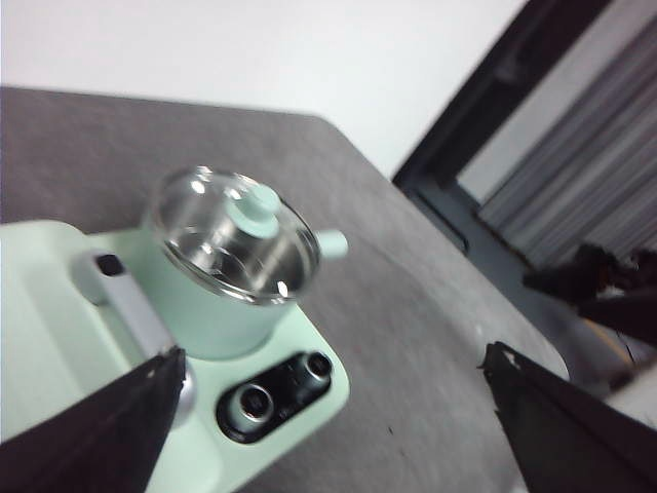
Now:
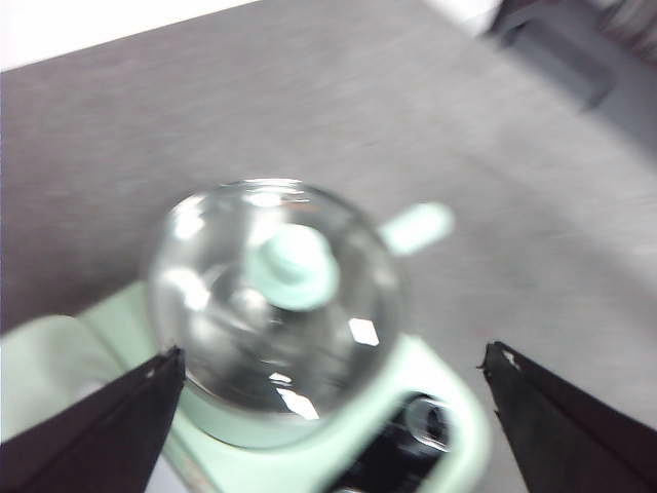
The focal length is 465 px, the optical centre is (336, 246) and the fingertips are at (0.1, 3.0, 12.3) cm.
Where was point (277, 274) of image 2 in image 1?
[246, 213]
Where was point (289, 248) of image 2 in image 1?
[261, 195]
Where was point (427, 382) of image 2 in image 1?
[315, 347]
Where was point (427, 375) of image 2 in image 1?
[315, 343]
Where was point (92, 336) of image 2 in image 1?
[89, 247]
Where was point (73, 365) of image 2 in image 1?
[74, 252]
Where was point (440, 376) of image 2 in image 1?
[325, 346]
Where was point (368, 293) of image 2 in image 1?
[293, 255]
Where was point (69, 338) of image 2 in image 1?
[72, 237]
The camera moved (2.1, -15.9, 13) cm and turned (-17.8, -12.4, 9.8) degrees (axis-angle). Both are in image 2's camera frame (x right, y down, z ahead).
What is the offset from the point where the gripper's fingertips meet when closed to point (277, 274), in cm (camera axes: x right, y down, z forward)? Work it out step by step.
In image 1: (246, 213)
Lens distortion: small
Corrected for the turn = (246, 213) rotated by (17.8, 12.4, -9.8) degrees = (328, 70)
Shift in y = 70 - 274 = -204 px
Pixels from centre = 70 - 246 = -176 px
Depth = (focal length * move down - pixels from centre * move ahead) / shift = (465 * (-15.9) - (-176) * 13) / (-204) = (-7393.5 - (-2288)) / (-204) = -5105.5 / (-204) = 25.0 cm
Right of the camera = (x - centre x) * depth / focal length = (277 - 336) * 25.0 / 465 = -3.2 cm
Down from the camera = (y - centre y) * depth / focal length = (274 - 246) * 25.0 / 465 = 1.5 cm
Offset = (right, down, depth) - fingertips = (-3.2, 1.5, 25.0) - (0.1, 3.0, 12.3) = (-3.3, -1.5, 12.7) cm
Would the fingertips close on that exact spot? no
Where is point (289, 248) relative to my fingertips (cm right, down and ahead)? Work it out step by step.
In image 1: (261, 195)
Lens distortion: small
Corrected for the turn = (261, 195) rotated by (17.8, 12.4, -9.8) degrees = (339, 47)
Shift in y = 47 - 248 = -201 px
Pixels from centre = 47 - 246 = -199 px
Depth = (focal length * move down - pixels from centre * move ahead) / shift = (465 * (-15.9) - (-199) * 13) / (-201) = (-7393.5 - (-2587)) / (-201) = -4806.5 / (-201) = 23.9 cm
Right of the camera = (x - centre x) * depth / focal length = (289 - 336) * 23.9 / 465 = -2.4 cm
Down from the camera = (y - centre y) * depth / focal length = (248 - 246) * 23.9 / 465 = 0.1 cm
Offset = (right, down, depth) - fingertips = (-2.4, 0.1, 23.9) - (0.1, 3.0, 12.3) = (-2.5, -2.9, 11.6) cm
Would the fingertips close on that exact spot? no
